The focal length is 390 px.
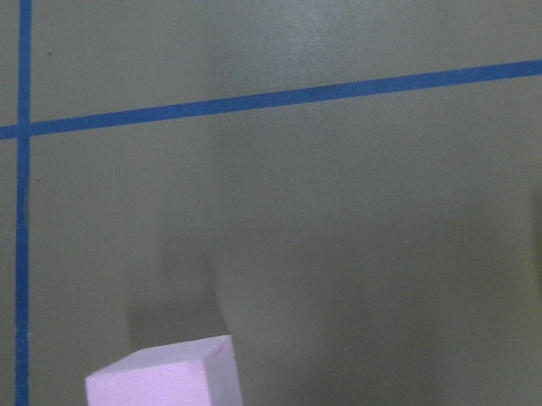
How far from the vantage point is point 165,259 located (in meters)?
0.263

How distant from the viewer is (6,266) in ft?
0.907

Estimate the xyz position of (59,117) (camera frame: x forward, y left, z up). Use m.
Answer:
(0.285, 0.155, 0.061)

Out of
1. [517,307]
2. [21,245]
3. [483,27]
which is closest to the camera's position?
[517,307]

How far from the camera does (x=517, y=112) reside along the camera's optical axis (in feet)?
0.811

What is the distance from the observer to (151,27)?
0.935 ft

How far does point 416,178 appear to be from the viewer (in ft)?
0.820

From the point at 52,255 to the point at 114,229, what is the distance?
4.9 centimetres

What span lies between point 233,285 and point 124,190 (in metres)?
0.101

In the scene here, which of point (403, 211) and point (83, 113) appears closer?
point (403, 211)

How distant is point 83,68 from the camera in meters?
0.288

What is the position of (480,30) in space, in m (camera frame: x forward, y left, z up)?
(0.256, -0.138, 0.112)

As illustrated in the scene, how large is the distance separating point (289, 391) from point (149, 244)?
132mm

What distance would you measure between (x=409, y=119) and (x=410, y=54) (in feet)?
0.147

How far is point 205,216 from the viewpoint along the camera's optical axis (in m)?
0.263

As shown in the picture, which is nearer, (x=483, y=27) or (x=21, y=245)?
(x=483, y=27)

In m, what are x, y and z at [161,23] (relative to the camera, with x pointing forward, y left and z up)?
(0.285, 0.080, 0.130)

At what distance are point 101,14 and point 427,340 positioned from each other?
321mm

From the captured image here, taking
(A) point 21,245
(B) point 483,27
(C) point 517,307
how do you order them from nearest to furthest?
(C) point 517,307
(B) point 483,27
(A) point 21,245

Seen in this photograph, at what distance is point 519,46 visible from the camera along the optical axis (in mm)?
252

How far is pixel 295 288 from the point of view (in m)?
0.251

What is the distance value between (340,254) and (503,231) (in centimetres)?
10.1

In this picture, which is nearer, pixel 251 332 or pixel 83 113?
pixel 251 332
